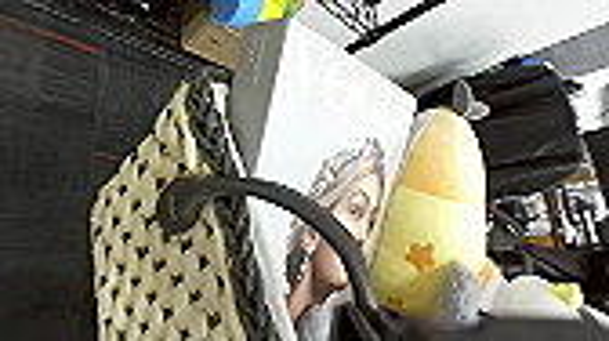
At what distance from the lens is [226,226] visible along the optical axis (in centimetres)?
16.4

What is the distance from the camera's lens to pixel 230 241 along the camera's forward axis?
0.161m

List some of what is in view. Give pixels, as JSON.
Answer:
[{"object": "magazine", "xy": [328, 136]}, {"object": "cream woven basket", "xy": [154, 273]}]
